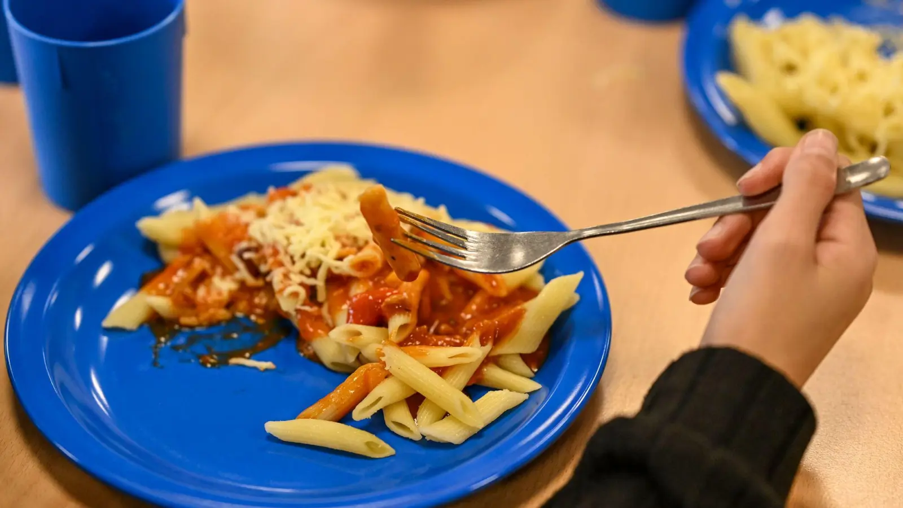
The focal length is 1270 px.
### How wide should I open the fingers to get around the penne pasta piece near (329, 437)? (in meters) Number only.
0.009

### How long do you think the penne pasta piece near (329, 437) is? (in meters) Number only.
0.047

### Before I go further, how long is the metal fork? (in meters) Number only.
0.185

